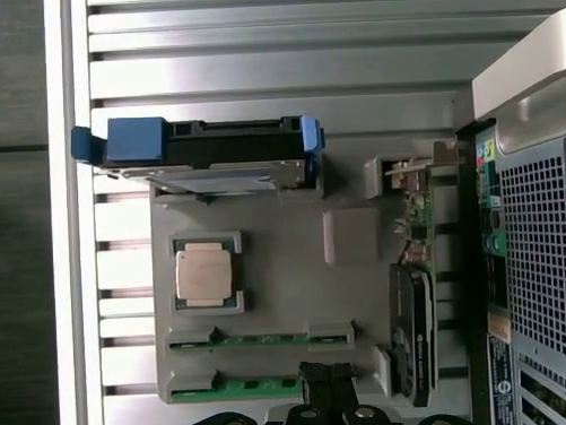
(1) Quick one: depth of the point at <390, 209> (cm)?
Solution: 35.7cm.
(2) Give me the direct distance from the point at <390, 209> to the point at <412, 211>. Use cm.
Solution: 4.7cm.
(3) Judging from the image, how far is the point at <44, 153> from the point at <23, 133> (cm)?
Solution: 8.5cm.
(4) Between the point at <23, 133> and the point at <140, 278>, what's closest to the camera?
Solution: The point at <140, 278>.
